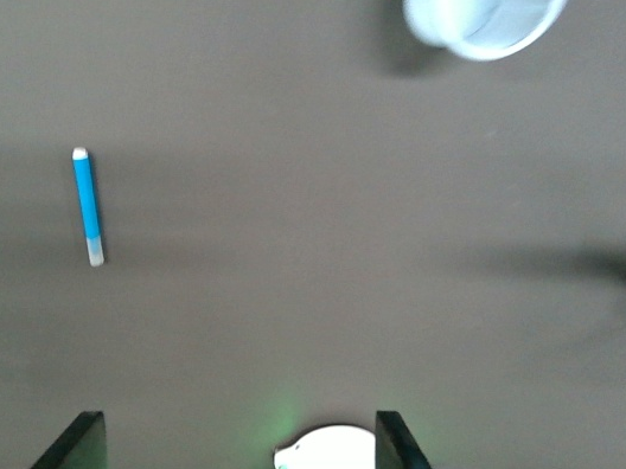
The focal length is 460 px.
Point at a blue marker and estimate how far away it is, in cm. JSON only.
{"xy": [83, 174], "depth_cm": 47.9}
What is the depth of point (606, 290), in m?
0.544
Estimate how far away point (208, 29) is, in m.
0.418
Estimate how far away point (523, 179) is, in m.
0.480
